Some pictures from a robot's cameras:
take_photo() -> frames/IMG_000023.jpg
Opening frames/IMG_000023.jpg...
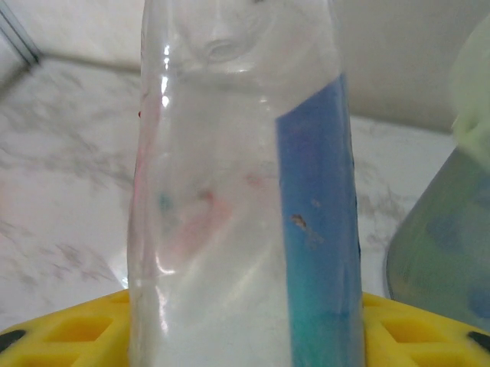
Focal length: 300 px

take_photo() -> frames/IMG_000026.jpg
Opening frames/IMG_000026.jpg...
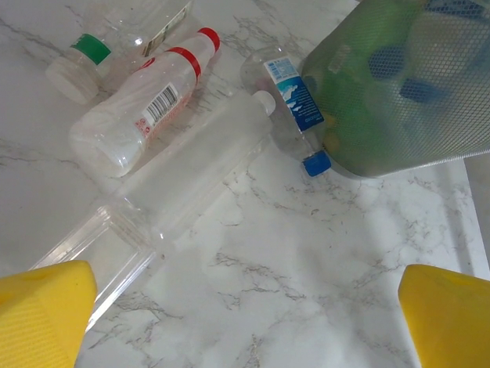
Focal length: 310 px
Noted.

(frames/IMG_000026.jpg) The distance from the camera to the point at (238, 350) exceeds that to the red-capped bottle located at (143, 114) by 51 millimeters.
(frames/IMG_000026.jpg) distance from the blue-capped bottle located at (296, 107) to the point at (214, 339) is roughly 261 millimeters
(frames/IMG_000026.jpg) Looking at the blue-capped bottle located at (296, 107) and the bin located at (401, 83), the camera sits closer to the bin.
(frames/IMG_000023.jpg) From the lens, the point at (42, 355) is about 58 millimeters away.
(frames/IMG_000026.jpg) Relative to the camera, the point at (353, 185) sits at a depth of 445 millimeters.
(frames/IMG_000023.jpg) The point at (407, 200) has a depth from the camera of 395 millimeters.
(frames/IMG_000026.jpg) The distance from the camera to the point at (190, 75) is 302 millimeters.
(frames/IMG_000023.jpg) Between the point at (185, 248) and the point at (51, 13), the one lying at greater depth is the point at (51, 13).
